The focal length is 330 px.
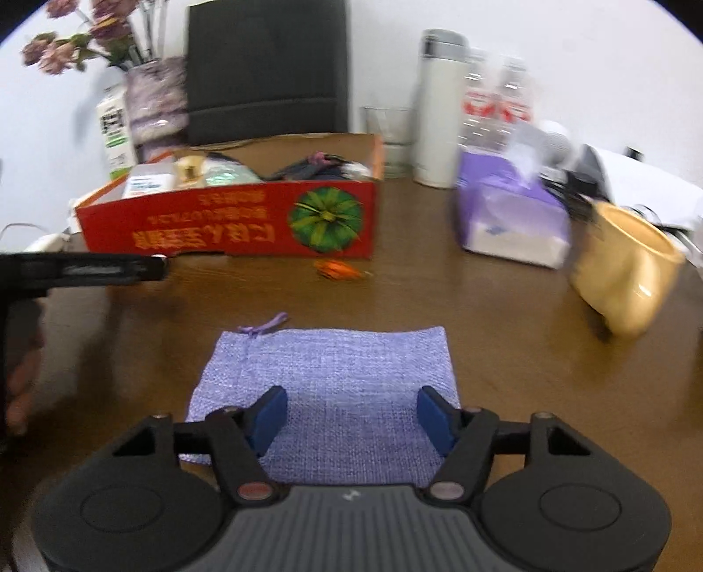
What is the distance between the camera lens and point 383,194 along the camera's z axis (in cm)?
39.0

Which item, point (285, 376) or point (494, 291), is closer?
point (285, 376)

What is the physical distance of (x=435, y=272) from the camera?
0.258 metres

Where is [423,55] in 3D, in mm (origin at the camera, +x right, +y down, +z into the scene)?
(89, -333, 309)

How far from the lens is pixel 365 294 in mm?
235

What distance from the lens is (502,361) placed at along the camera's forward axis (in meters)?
0.187

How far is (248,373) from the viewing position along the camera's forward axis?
17.3 cm

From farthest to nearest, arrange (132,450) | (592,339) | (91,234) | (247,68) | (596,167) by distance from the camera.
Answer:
(596,167) → (247,68) → (91,234) → (592,339) → (132,450)

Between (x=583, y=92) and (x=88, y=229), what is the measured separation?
0.762 metres

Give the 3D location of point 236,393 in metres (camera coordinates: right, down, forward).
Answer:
(-0.062, 0.040, 0.162)

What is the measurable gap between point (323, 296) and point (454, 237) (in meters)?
0.155

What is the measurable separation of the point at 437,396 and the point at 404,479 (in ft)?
0.134

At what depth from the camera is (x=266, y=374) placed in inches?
6.74

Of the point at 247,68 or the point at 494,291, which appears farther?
the point at 247,68

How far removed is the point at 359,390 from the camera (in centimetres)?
16.4

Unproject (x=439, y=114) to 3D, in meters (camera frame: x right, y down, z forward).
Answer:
(0.111, -0.262, 0.354)

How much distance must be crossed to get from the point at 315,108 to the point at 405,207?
0.651ft

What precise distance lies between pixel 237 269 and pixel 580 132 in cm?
61.2

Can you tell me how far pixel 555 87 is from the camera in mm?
376

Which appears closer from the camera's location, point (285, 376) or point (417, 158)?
point (285, 376)

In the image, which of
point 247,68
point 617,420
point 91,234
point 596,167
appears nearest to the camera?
point 617,420

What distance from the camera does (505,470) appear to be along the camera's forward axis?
0.414 feet

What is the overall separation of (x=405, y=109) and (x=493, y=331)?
42.1 centimetres
